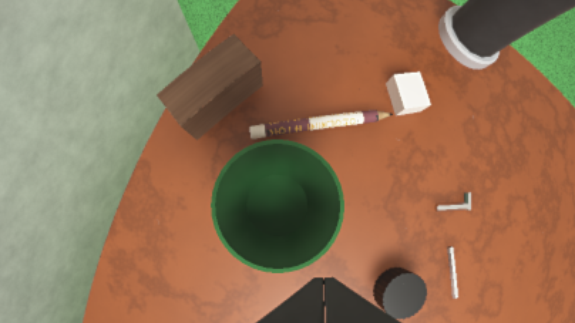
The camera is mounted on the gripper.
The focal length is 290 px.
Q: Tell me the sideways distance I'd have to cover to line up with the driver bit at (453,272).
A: Right: 5.7 inches
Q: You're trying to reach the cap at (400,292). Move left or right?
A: Right
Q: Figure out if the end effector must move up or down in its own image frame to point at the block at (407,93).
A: Up
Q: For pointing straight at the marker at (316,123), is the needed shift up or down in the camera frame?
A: Up
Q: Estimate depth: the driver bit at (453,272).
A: 11.3 inches
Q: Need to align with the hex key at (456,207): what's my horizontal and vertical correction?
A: Right: 5.8 inches / up: 0.4 inches
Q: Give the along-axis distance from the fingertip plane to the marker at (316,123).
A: 5.7 inches
